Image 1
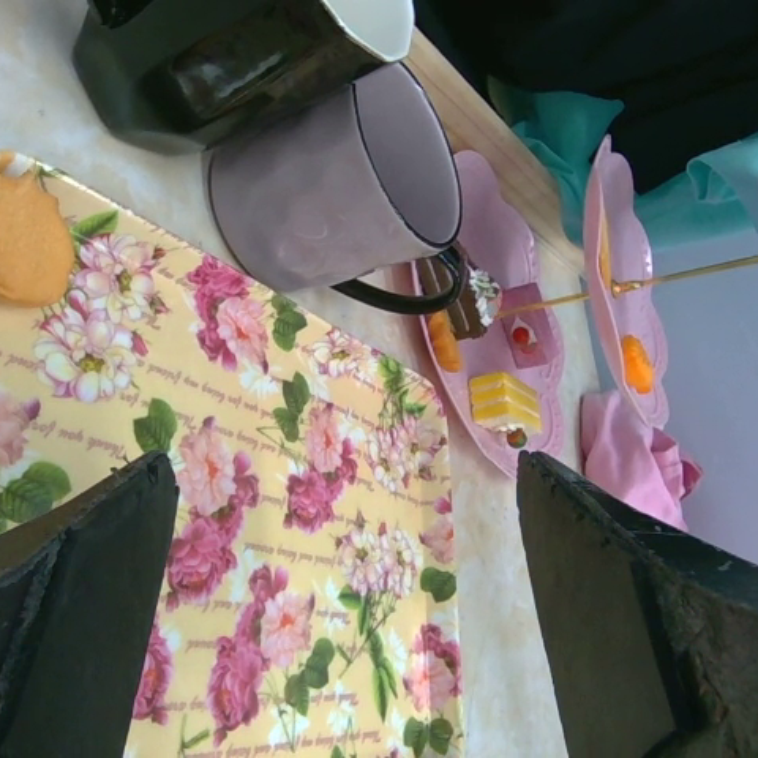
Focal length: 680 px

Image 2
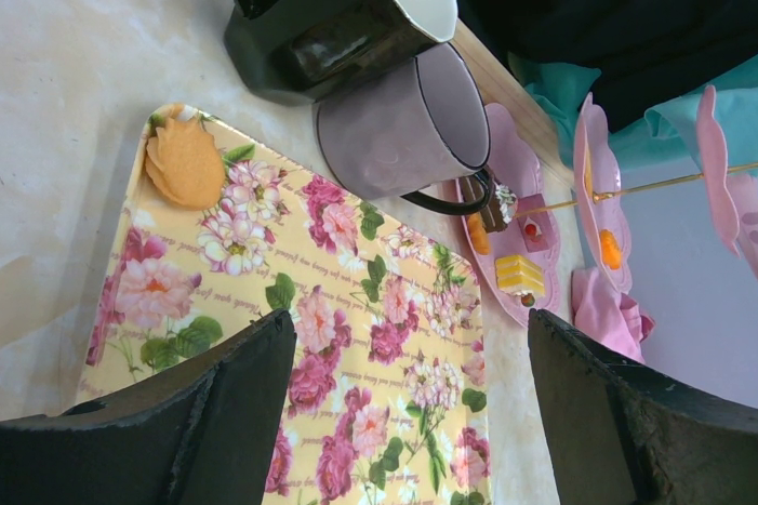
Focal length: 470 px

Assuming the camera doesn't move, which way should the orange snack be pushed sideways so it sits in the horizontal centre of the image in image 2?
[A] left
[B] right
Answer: A
